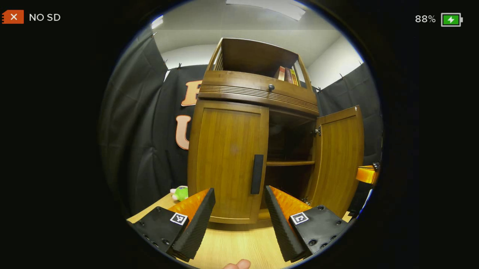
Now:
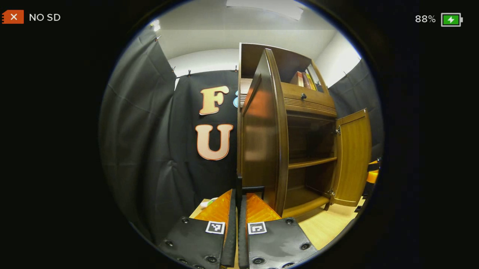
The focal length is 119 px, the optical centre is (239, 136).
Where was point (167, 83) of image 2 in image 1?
[157, 75]
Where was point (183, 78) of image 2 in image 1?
[173, 71]
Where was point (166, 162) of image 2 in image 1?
[148, 148]
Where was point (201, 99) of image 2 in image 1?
[185, 91]
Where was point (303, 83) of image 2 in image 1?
[284, 78]
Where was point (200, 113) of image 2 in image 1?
[182, 104]
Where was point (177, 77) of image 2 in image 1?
[168, 69]
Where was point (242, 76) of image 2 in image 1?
[223, 69]
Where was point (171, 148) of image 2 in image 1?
[154, 137]
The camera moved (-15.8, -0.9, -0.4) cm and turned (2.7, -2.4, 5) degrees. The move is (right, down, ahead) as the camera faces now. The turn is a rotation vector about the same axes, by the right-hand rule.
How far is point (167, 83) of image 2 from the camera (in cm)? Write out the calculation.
Match in image 1: (157, 75)
Lens distortion: too large to triangulate
Estimated depth ≈ 103.5 cm
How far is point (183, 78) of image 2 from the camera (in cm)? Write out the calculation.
Match in image 1: (173, 71)
Lens distortion: too large to triangulate
Estimated depth ≈ 114.4 cm
